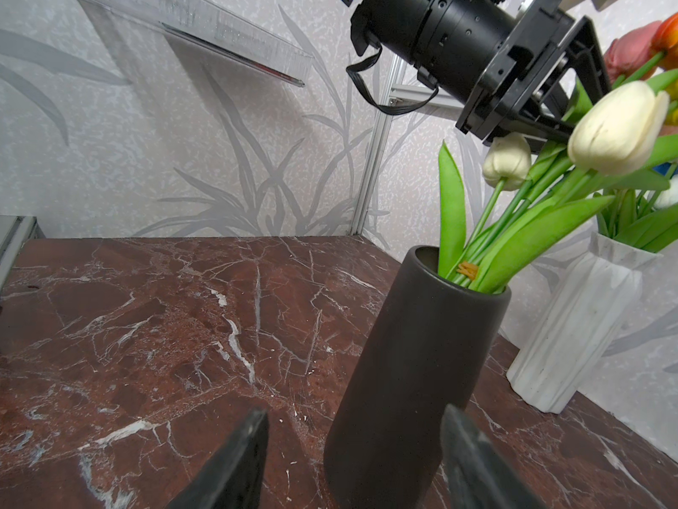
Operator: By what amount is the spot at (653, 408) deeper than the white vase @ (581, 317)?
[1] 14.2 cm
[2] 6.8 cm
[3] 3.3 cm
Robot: 2
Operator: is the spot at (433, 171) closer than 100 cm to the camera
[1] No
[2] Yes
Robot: 2
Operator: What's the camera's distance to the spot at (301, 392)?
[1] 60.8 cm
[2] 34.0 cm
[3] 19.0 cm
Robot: 2
